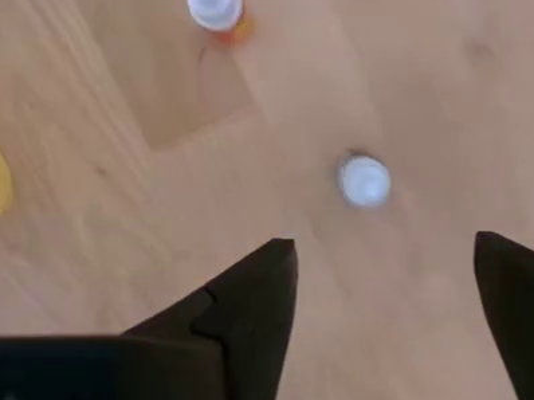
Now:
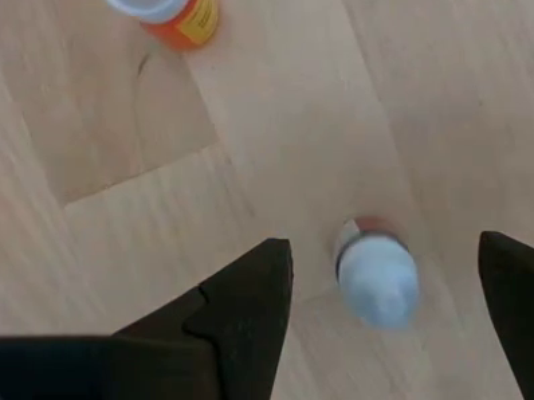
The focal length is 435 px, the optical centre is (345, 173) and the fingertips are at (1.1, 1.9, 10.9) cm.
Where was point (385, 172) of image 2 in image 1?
[362, 118]
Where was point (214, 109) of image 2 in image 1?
[251, 83]
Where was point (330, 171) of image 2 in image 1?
[328, 120]
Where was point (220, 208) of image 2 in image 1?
[259, 149]
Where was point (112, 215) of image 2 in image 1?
[187, 156]
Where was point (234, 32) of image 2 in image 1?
[261, 32]
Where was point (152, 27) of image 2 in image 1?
[214, 33]
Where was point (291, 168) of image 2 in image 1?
[303, 120]
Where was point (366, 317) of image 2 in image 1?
[357, 200]
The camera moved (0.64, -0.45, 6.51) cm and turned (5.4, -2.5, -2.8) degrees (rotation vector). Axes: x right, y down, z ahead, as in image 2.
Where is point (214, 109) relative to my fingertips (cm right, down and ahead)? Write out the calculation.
In image 1: (251, 83)
Lens distortion: small
With the camera's turn undone = (251, 83) rotated by (-5.4, 2.5, 2.8) degrees = (275, 122)
Disparity in x = 275 - 214 = 61 px
Pixels from centre = 275 - 345 = -70 px
Depth = (focal length × move right - pixels from centre × move ahead) / disparity = (435 × 0.64 - (-70) × 6.51) / 61 = (278.4 - (-455.7)) / 61 = 734.1 / 61 = 12.0 cm
Right of the camera = (x - centre x) × depth / focal length = (214 - 345) × 12.0 / 435 = -3.6 cm
Down from the camera = (y - centre y) × depth / focal length = (109 - 173) × 12.0 / 435 = -1.8 cm
Offset = (right, down, depth) - fingertips = (-3.6, -1.8, 12.0) - (1.1, 1.9, 10.9) = (-4.7, -3.7, 1.1) cm
Would the fingertips close on that exact spot? no
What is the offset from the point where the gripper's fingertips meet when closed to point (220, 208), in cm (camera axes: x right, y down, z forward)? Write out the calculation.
In image 1: (259, 149)
Lens distortion: small
With the camera's turn undone = (259, 149) rotated by (-5.4, 2.5, 2.8) degrees = (279, 186)
Disparity in x = 279 - 220 = 59 px
Pixels from centre = 279 - 345 = -66 px
Depth = (focal length × move right - pixels from centre × move ahead) / disparity = (435 × 0.64 - (-66) × 6.51) / 59 = (278.4 - (-429.66)) / 59 = 708.06 / 59 = 12.0 cm
Right of the camera = (x - centre x) × depth / focal length = (220 - 345) × 12.0 / 435 = -3.4 cm
Down from the camera = (y - centre y) × depth / focal length = (208 - 173) × 12.0 / 435 = 1.0 cm
Offset = (right, down, depth) - fingertips = (-3.4, 1.0, 12.0) - (1.1, 1.9, 10.9) = (-4.5, -0.9, 1.1) cm
Would the fingertips close on that exact spot? maybe
